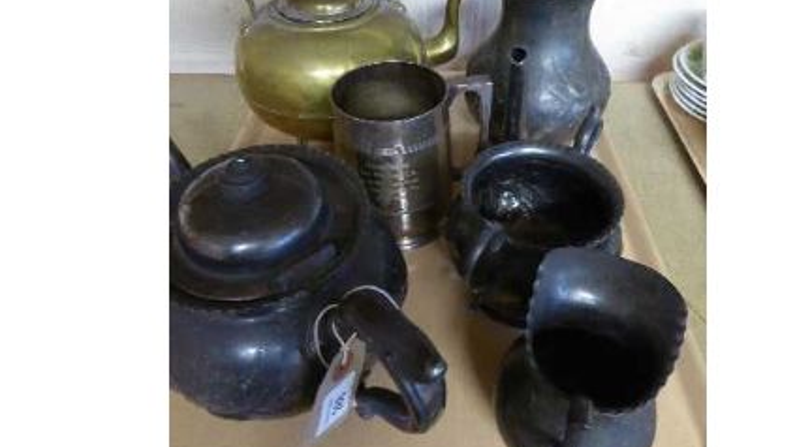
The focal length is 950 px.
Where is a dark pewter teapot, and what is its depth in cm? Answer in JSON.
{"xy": [286, 288], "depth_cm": 62.6}
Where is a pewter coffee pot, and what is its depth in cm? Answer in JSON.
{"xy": [545, 40], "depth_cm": 86.3}
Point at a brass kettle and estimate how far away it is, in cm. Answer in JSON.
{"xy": [324, 12], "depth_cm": 85.4}
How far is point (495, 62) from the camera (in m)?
0.895
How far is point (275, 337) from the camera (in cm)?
63.3
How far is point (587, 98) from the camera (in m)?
0.890
